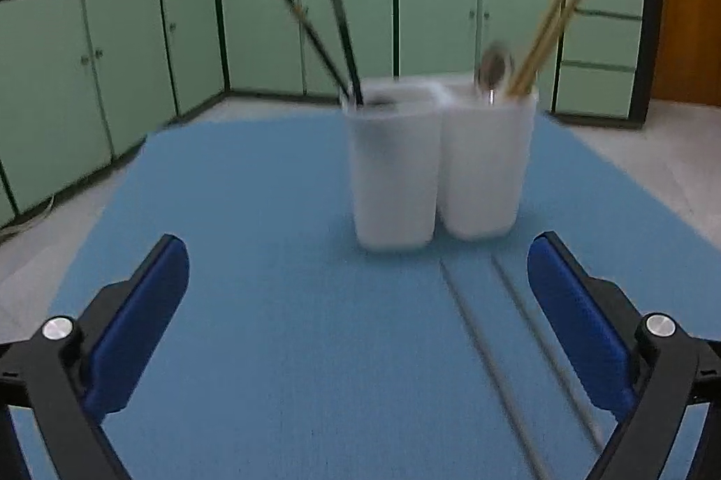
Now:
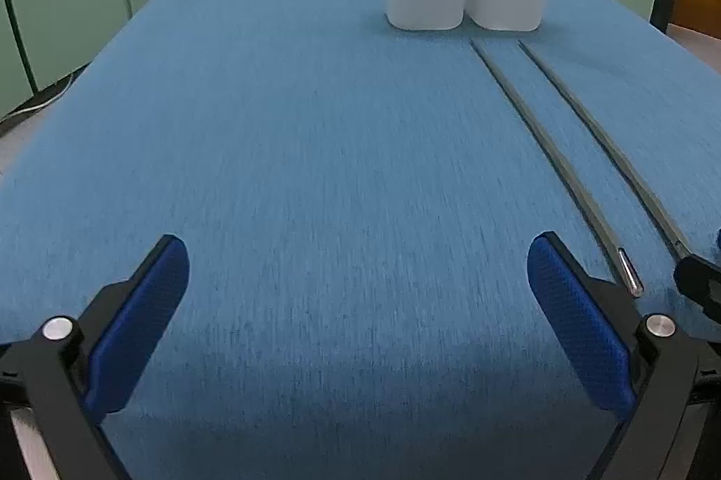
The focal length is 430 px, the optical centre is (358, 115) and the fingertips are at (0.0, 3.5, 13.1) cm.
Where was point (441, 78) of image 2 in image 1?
[408, 325]
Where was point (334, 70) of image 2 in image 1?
[302, 322]
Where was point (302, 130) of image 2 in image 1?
[273, 409]
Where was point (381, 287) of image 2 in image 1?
out of view
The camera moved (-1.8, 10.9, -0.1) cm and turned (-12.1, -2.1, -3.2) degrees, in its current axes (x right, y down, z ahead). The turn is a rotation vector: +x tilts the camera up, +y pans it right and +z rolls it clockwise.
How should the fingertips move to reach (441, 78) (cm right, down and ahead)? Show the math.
Same point in image 1: (408, 325)
Lens distortion: too large to triangulate
Depth by eye ≈ 28.0 cm
Right of the camera = (x - centre x) * depth / focal length = (441 - 358) * 28.0 / 430 = 5.4 cm
Down from the camera = (y - centre y) * depth / focal length = (78 - 115) * 28.0 / 430 = -2.4 cm
Offset = (right, down, depth) - fingertips = (5.4, -2.4, 28.0) - (0.0, 3.5, 13.1) = (5.4, -5.9, 14.9) cm
Between the fingers? no
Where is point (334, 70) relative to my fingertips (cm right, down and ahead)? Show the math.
Same point in image 1: (302, 322)
Lens distortion: too large to triangulate
Depth by eye ≈ 28.8 cm
Right of the camera = (x - centre x) * depth / focal length = (334 - 358) * 28.8 / 430 = -1.6 cm
Down from the camera = (y - centre y) * depth / focal length = (70 - 115) * 28.8 / 430 = -3.0 cm
Offset = (right, down, depth) - fingertips = (-1.6, -3.0, 28.8) - (0.0, 3.5, 13.1) = (-1.6, -6.5, 15.7) cm
Between the fingers? no
